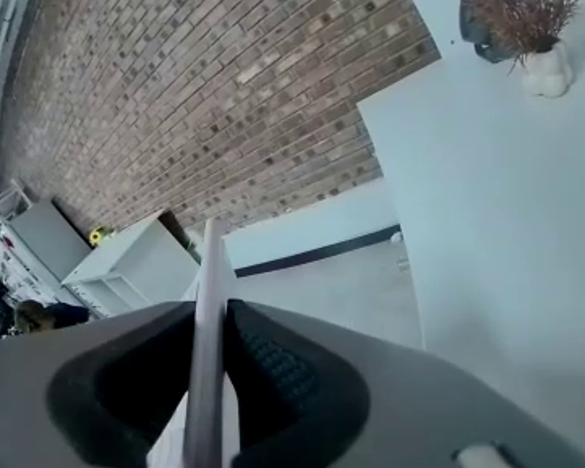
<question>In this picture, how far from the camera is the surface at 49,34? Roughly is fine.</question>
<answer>715 millimeters.</answer>
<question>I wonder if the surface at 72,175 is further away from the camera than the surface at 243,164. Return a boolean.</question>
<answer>true</answer>
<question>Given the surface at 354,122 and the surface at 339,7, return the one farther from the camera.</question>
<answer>Probably the surface at 354,122.</answer>
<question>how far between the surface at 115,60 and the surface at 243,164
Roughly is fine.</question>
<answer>Close to 953 millimeters.</answer>
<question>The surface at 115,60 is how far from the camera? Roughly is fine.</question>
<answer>The depth is 881 millimeters.</answer>
